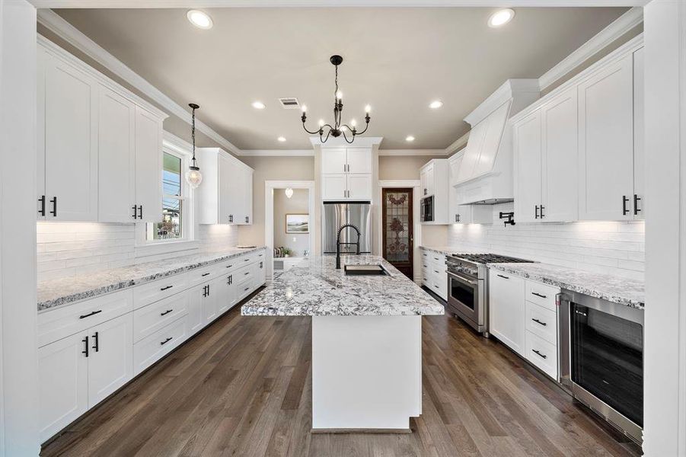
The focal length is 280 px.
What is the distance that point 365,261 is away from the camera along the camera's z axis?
10.5 ft

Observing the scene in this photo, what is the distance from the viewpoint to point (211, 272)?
3.63 m

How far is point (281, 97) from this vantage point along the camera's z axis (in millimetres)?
3514

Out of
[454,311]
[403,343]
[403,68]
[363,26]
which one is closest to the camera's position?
[403,343]

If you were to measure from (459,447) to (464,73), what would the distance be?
3.26 m

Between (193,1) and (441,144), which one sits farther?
(441,144)

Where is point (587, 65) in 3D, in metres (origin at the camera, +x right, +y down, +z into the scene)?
(2.22, -1.48, 2.56)

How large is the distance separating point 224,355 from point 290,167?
4.11 m

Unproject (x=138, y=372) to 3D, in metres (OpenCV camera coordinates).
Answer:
(-1.70, 1.20, 2.34)

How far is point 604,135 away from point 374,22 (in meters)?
1.92

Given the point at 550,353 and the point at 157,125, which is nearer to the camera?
the point at 550,353

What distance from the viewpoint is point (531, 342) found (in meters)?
2.49

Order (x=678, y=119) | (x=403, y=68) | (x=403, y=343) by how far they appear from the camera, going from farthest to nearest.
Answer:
1. (x=403, y=68)
2. (x=403, y=343)
3. (x=678, y=119)

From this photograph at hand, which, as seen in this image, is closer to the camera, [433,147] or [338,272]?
[338,272]

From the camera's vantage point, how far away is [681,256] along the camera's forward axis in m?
1.13

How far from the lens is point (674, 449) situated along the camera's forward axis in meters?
1.14

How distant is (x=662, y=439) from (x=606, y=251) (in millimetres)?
1622

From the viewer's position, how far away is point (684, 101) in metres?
1.13

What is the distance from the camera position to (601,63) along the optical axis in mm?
2076

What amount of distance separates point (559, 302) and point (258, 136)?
486cm

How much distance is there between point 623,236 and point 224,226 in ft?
17.5

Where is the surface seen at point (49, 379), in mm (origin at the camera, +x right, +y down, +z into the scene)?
(-1692, 870, 1619)

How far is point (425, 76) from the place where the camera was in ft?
9.93
